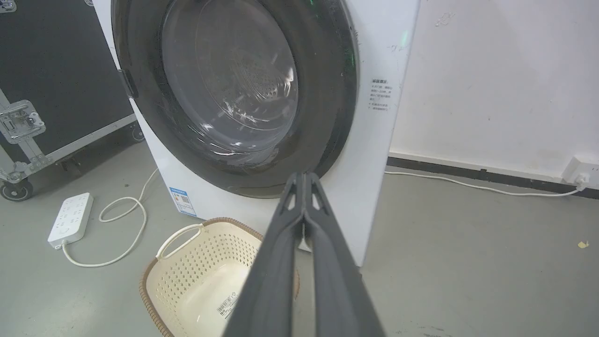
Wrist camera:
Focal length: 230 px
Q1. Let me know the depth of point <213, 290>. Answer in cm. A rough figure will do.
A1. 57

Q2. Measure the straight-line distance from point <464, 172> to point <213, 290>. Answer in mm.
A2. 965

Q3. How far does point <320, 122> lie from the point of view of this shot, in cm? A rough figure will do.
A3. 36

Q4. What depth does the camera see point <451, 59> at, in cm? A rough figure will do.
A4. 71

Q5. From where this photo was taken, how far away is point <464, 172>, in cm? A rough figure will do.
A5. 88

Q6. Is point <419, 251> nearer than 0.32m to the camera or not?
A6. Nope

